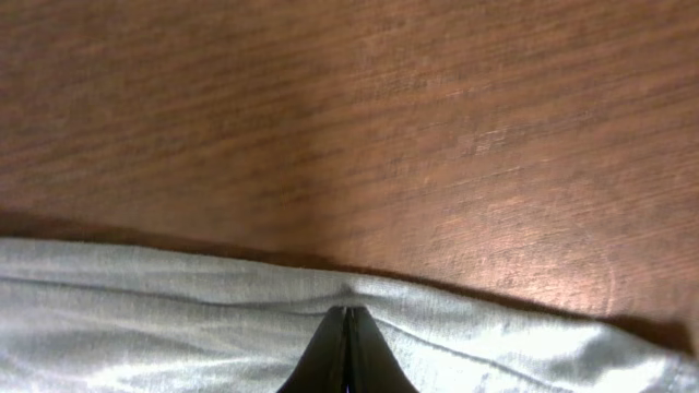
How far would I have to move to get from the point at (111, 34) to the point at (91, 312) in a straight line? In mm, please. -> 71 mm
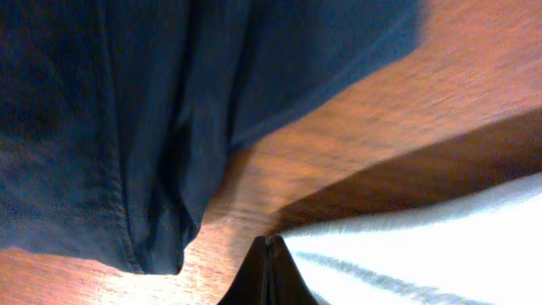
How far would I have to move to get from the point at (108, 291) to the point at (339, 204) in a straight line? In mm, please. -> 120 mm
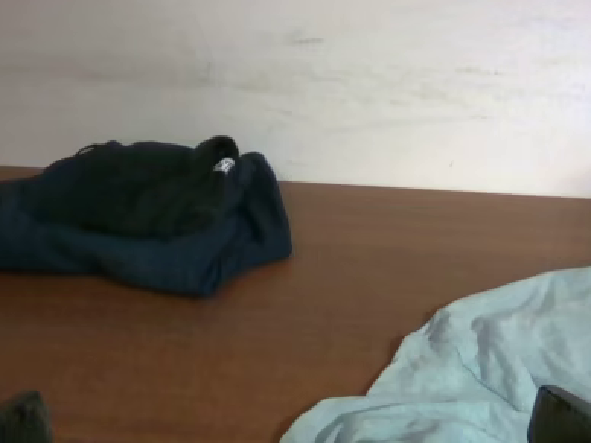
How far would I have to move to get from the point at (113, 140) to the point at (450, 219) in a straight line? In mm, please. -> 406 mm
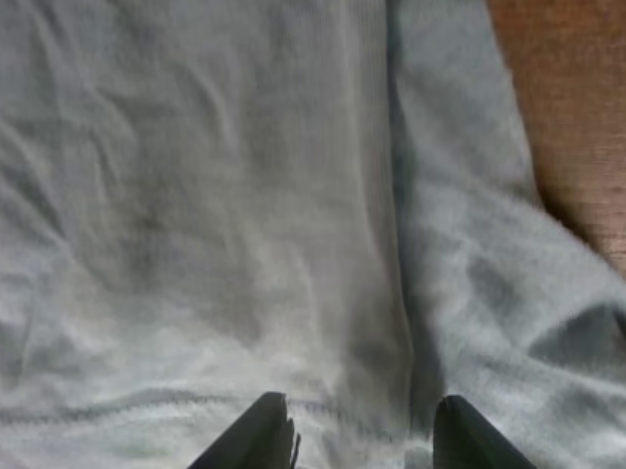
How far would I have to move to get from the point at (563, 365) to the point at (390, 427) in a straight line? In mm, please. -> 39 mm
